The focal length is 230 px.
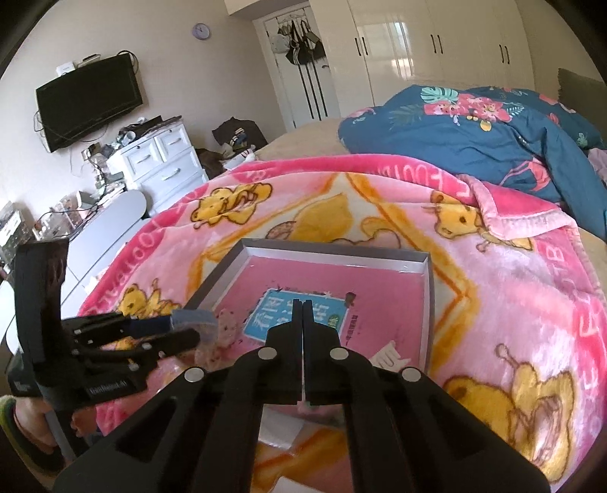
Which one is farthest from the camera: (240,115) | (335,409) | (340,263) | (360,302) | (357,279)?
(240,115)

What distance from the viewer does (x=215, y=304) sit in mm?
334

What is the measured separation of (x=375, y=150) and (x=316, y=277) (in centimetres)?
38.2

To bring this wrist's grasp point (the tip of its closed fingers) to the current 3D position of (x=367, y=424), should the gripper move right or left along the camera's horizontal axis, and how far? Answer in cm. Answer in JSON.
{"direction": "right", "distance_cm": 1.7}

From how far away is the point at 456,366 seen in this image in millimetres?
183

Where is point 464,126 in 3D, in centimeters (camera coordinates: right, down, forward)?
(34.2, -25.8, 35.1)

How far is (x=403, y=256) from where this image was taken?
0.959 ft

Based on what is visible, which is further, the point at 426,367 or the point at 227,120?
the point at 227,120

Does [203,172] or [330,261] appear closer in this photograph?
[330,261]

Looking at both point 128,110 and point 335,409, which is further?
point 128,110

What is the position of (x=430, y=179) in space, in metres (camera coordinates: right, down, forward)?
(0.256, -0.137, 0.398)

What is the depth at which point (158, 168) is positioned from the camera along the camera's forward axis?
1.192 m

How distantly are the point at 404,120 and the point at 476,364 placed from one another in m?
0.530

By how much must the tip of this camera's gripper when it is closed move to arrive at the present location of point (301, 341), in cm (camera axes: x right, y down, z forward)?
(-0.1, 0.2, -3.6)

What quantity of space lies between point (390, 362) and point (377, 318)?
7.9 cm

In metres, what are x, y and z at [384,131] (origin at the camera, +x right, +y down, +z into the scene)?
(0.211, -0.300, 0.512)

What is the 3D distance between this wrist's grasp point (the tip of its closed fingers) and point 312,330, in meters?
0.030

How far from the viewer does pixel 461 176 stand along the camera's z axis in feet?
1.222

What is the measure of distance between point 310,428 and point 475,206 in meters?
0.434

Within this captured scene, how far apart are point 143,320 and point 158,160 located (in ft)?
4.641

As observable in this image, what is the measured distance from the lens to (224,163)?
1604mm

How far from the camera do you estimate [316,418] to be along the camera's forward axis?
0.159 metres

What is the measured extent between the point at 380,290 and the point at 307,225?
8.03 inches

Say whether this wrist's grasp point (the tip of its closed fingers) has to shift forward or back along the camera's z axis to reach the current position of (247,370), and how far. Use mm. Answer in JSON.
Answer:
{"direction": "back", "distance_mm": 58}

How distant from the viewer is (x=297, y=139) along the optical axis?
1.109 m

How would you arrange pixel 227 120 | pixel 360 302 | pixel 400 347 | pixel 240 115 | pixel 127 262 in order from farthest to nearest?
1. pixel 240 115
2. pixel 227 120
3. pixel 127 262
4. pixel 360 302
5. pixel 400 347

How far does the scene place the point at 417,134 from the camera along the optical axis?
1.405 feet
